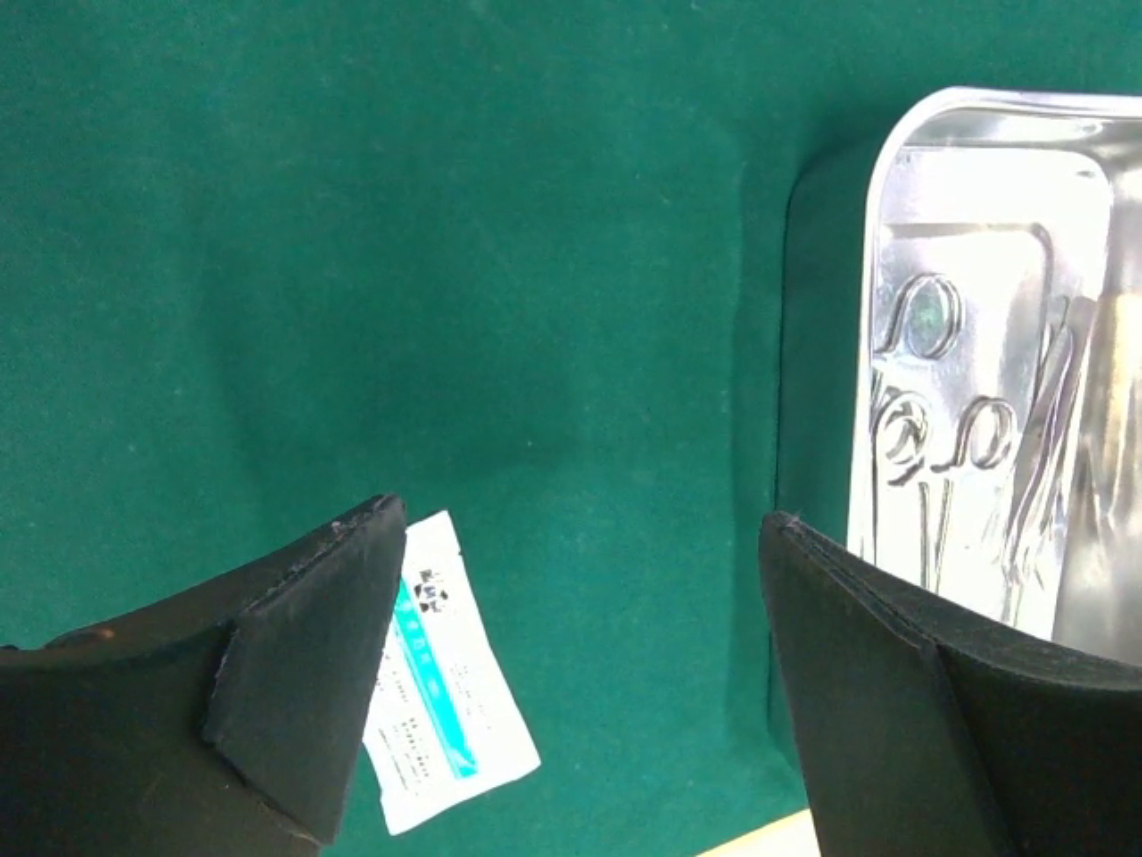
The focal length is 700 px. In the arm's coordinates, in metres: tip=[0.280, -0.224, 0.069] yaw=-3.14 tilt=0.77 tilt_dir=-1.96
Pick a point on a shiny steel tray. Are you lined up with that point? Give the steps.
Shiny steel tray: pixel (993, 490)
Going straight down, the gripper lands at: (516, 469)
Gap right in the image ~ 0.191 m
Gap up in the image ~ -0.020 m
Image right, in the arm's axes = (cos(yaw), sin(yaw)) = (cos(-3.14), sin(-3.14)) = (-1.000, -0.002)
Image up, in the arm's axes = (-sin(yaw), cos(yaw)) = (0.002, -1.000)
Move = gap right * image right + gap up * image up = 0.191 * (-1.000, -0.002) + (-0.020) * (0.002, -1.000) = (-0.191, 0.020) m
Goal = tip + move = (0.280, -0.224) + (-0.191, 0.020) = (0.089, -0.204) m
Distance to move = sqrt((-0.191)**2 + 0.020**2) = 0.192 m
Lined up (within 0.02 m)? 0.192 >= 0.02, so no
